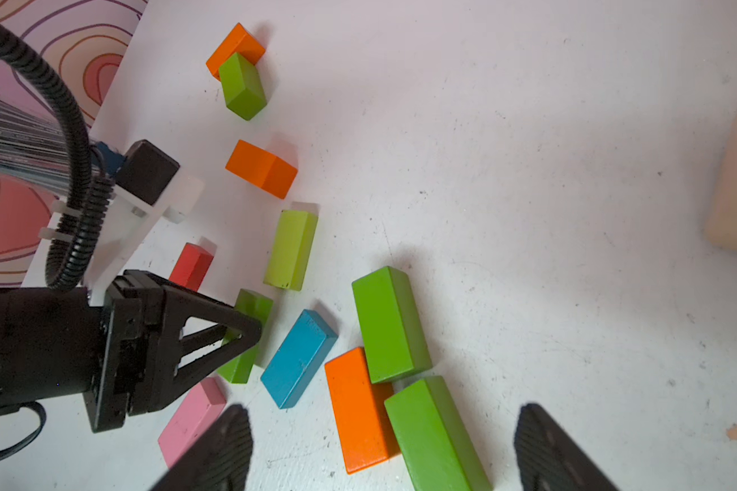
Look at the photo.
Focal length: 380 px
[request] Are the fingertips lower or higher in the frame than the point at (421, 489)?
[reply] Higher.
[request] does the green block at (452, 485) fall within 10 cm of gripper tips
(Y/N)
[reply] N.
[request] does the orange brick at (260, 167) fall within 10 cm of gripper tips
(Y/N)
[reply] N.
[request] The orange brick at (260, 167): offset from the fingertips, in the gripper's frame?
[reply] Left: 11.4 cm; down: 3.2 cm; forward: 25.1 cm.
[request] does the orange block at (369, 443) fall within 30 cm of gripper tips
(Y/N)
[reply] Y.
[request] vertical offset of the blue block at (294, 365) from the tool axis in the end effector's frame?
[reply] Down: 13.0 cm.
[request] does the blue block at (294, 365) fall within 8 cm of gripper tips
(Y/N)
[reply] N.
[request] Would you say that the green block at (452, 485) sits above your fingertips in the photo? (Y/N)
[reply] N.
